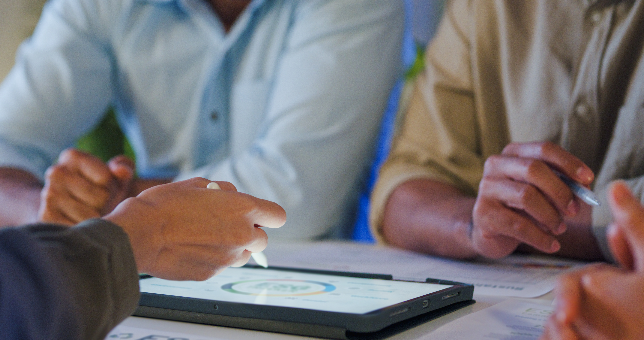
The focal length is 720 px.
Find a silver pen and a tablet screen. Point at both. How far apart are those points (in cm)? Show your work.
Silver pen: at (579, 190), depth ≈ 61.4 cm
Tablet screen: at (296, 291), depth ≈ 56.0 cm
Offset in the image plane ≈ 25.3 cm
Depth offset = 61.4 − 56.0 = 5.4 cm
Distance = √(offset in the image plane² + depth offset²) = √(25.3² + 5.4²) = 25.9 cm
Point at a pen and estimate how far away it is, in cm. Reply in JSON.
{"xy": [255, 255], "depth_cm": 56.1}
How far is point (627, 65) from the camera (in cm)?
86.0
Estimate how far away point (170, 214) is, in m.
0.47
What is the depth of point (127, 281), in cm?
43.1
